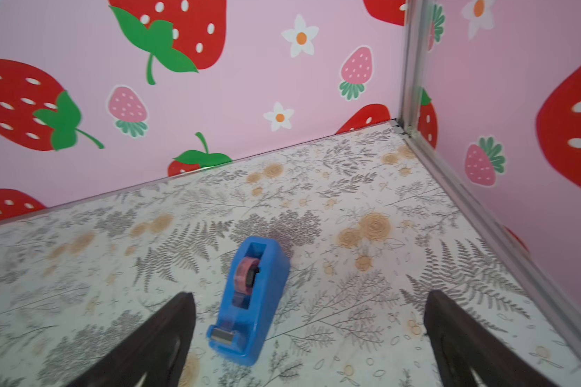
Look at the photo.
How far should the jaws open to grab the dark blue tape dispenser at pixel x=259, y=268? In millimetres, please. 63 millimetres
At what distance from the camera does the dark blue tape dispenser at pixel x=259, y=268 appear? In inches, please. 10.7 inches
